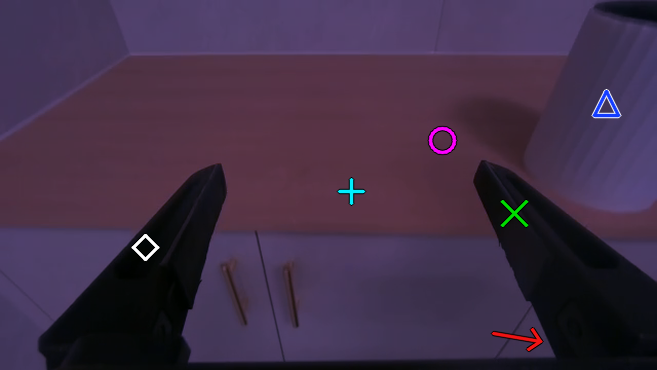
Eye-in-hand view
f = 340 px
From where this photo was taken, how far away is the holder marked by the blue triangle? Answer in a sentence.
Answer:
The holder marked by the blue triangle is at a depth of 348 mm.
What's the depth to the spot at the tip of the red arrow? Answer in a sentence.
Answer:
The spot at the tip of the red arrow sits 628 mm from the camera.
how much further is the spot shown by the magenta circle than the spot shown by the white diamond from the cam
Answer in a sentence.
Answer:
The spot shown by the magenta circle is farther from the camera than the spot shown by the white diamond by 439 mm.
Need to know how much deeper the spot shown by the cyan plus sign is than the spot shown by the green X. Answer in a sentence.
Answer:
The difference in camera distance, the spot shown by the cyan plus sign minus the spot shown by the green X, is 329 mm.
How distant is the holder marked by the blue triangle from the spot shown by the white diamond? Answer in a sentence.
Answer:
The actual distance between the spot shown by the white diamond and the holder marked by the blue triangle is close to 445 mm.
